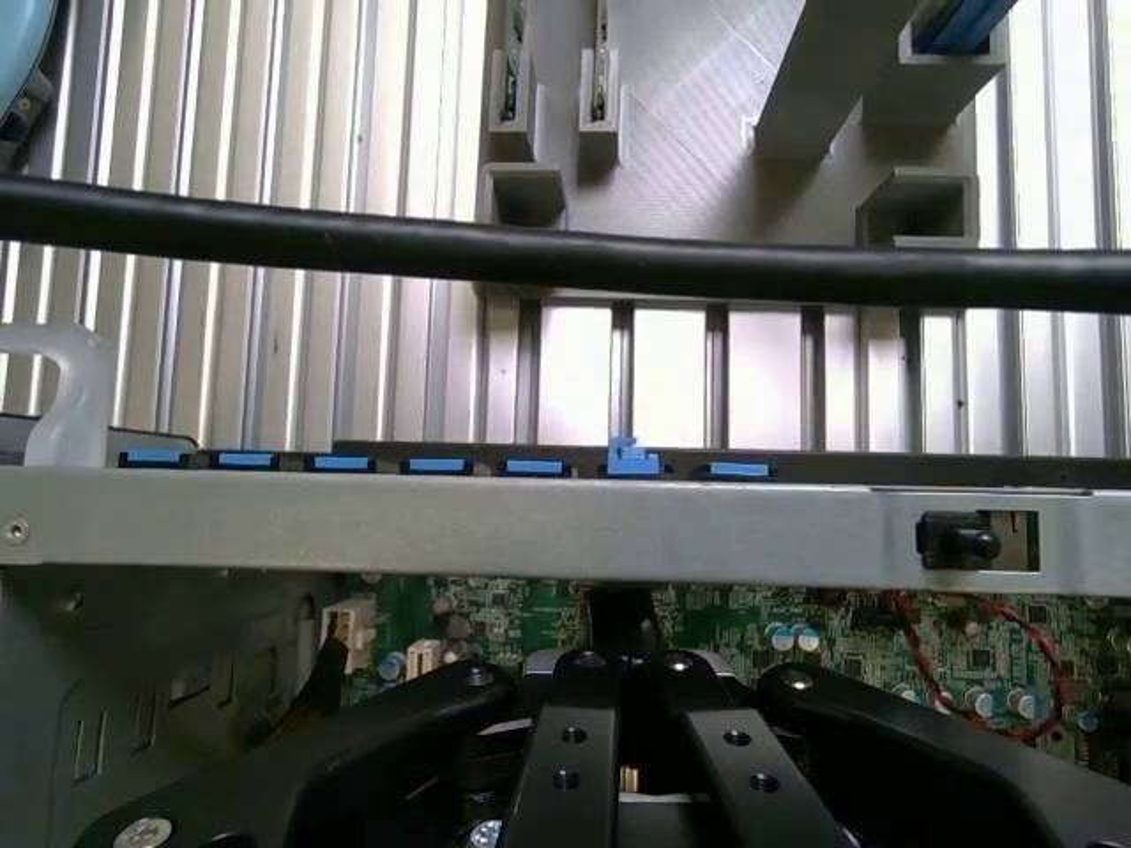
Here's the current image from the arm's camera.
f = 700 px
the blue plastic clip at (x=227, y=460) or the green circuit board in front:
blue plastic clip
